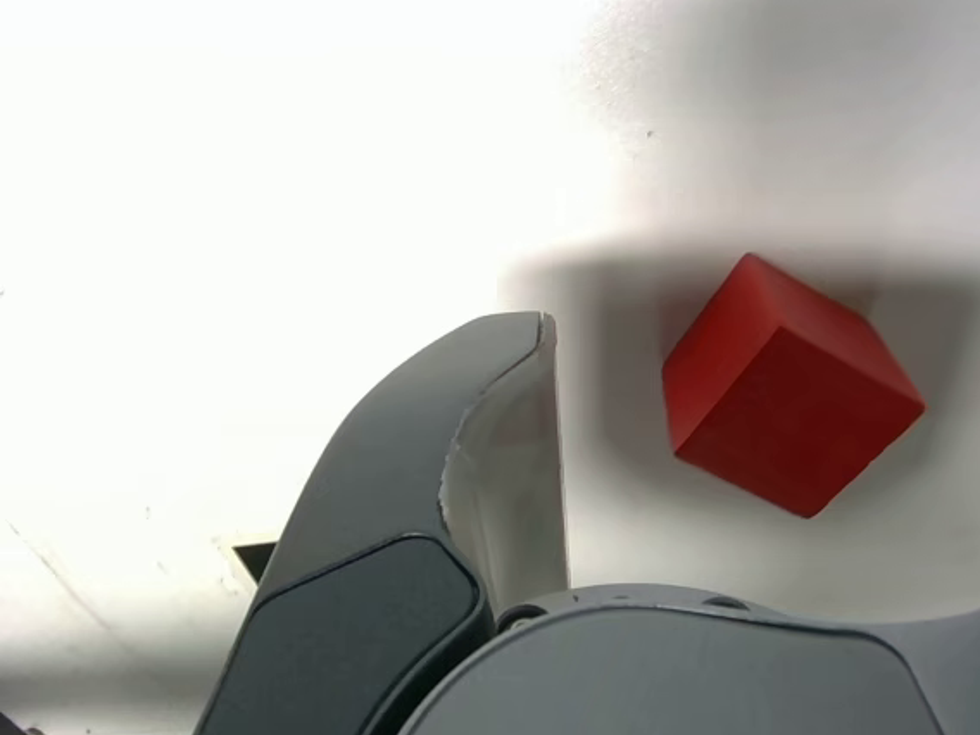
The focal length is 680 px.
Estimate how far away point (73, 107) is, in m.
0.162
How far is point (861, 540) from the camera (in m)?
0.220
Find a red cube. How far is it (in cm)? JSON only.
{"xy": [789, 387], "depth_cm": 14.5}
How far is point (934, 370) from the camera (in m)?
0.184
